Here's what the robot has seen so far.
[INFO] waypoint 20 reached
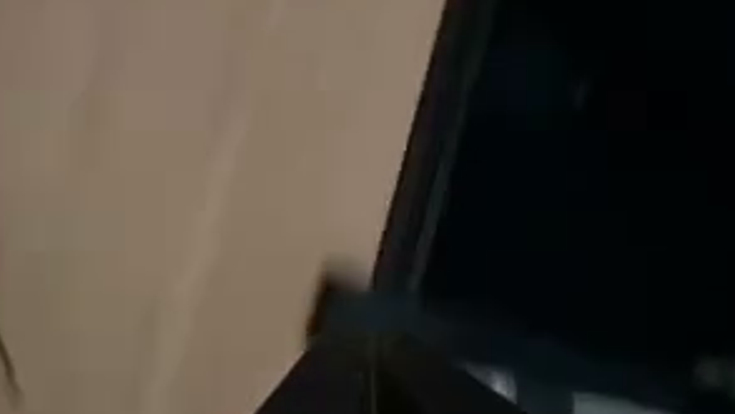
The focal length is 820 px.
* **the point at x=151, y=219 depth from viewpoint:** 0.209 m
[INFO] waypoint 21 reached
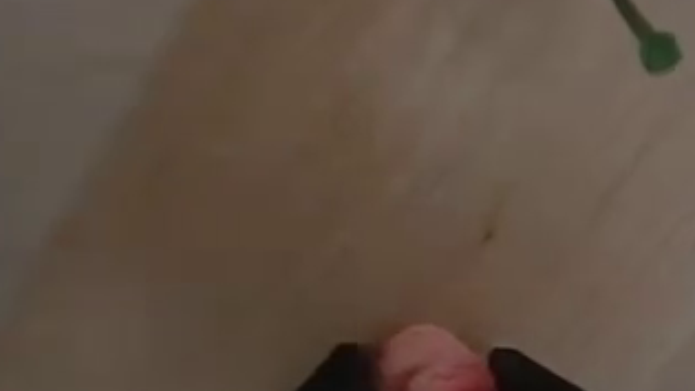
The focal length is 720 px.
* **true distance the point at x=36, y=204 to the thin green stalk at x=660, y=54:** 0.084 m
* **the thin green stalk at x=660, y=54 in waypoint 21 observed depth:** 0.098 m
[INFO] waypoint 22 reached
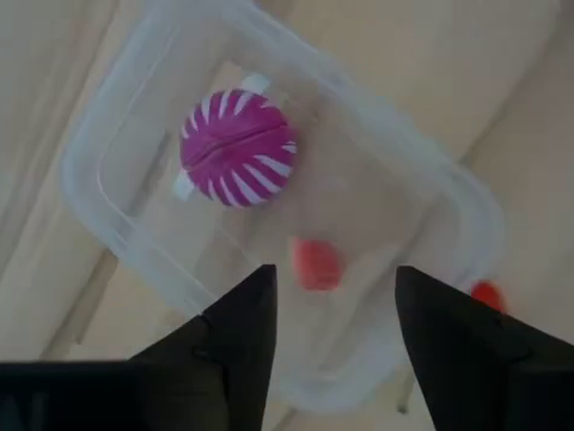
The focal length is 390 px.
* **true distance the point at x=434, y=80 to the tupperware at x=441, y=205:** 0.060 m
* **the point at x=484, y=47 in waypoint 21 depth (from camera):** 0.094 m
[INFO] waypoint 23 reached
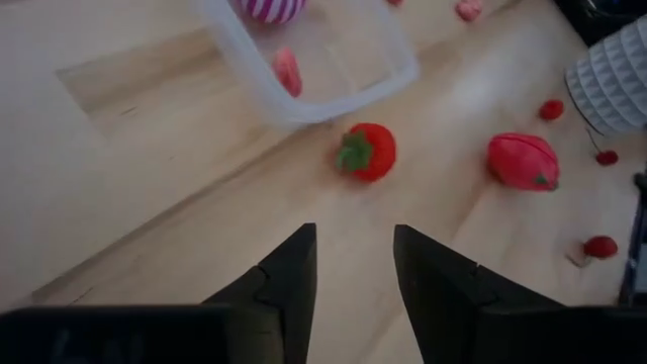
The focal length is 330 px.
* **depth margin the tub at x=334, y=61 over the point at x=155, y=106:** 0.080 m
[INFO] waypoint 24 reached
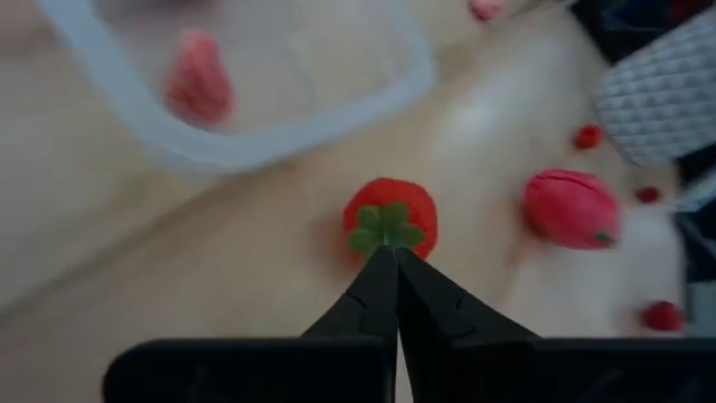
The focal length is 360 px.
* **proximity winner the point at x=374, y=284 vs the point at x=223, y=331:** the point at x=374, y=284
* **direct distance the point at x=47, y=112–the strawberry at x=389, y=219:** 0.119 m
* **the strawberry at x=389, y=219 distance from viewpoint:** 0.136 m
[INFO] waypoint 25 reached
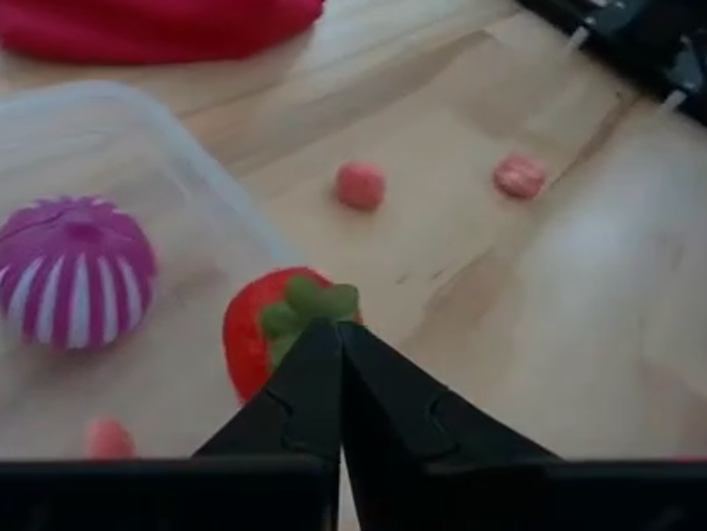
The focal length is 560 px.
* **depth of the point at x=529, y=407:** 0.264 m
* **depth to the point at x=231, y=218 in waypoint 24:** 0.136 m
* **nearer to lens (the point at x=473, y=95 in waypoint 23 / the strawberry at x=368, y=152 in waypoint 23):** the strawberry at x=368, y=152 in waypoint 23
